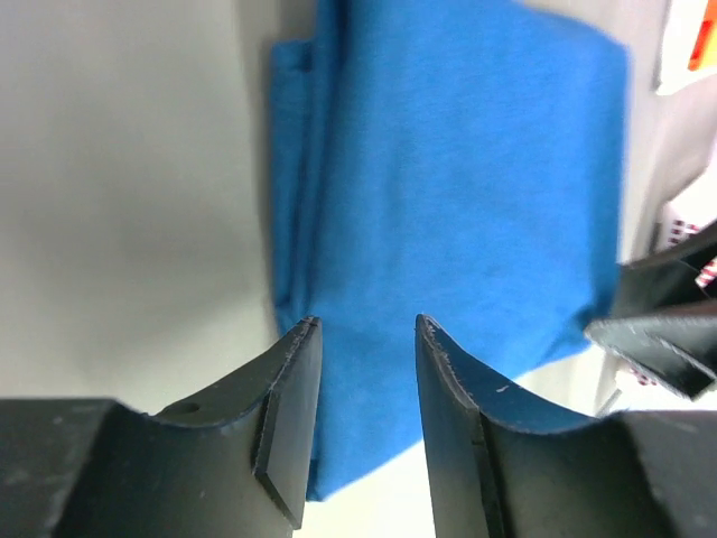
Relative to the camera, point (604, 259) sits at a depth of 0.286 m.
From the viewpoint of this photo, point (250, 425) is 0.064 m away.
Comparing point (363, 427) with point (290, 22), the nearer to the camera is point (290, 22).
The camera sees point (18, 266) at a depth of 0.108 m.
